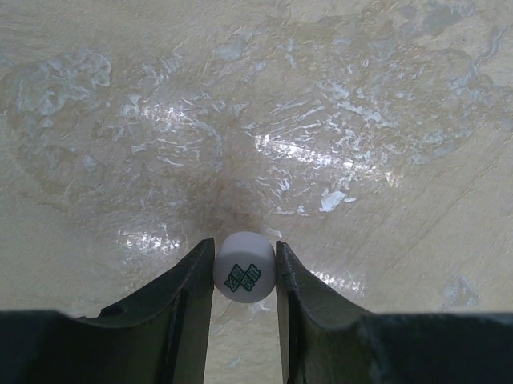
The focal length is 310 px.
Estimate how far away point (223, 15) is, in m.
0.153
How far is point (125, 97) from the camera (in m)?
0.155
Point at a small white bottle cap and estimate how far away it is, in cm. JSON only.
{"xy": [245, 266], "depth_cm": 12.9}
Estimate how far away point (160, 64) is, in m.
0.154
